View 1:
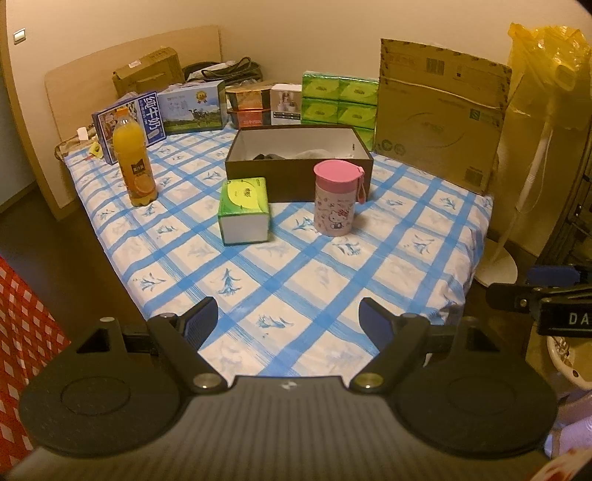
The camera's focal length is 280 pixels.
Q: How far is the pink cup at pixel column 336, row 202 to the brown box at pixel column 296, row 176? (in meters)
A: 0.138
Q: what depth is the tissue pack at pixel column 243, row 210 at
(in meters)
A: 0.519
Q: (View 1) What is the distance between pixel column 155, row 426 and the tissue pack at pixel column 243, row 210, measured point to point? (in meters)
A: 0.489
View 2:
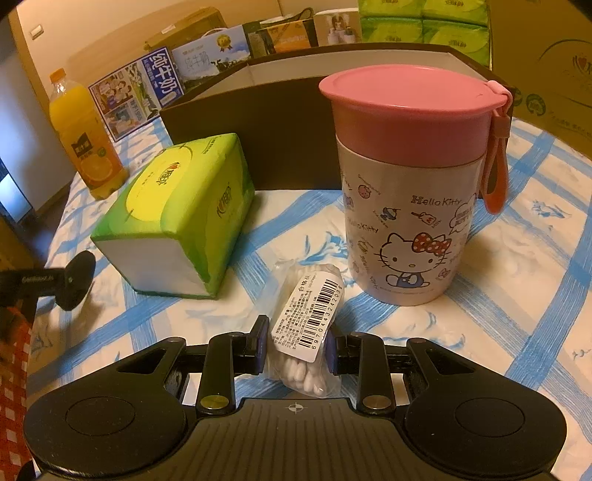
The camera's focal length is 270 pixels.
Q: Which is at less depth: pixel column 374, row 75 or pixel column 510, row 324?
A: pixel column 374, row 75
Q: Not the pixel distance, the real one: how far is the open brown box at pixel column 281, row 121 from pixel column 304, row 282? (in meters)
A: 0.157
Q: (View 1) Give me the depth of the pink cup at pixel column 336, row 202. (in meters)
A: 0.528
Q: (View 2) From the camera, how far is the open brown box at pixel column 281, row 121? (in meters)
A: 0.223
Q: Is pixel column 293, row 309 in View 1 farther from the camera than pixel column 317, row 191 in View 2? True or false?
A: True.
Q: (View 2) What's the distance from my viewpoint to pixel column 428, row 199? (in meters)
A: 0.115
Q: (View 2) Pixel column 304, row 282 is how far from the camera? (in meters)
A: 0.138
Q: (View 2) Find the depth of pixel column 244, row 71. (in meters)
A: 0.385
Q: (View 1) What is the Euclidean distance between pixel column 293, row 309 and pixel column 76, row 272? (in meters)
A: 1.375
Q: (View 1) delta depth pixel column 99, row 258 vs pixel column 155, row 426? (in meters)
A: 1.211
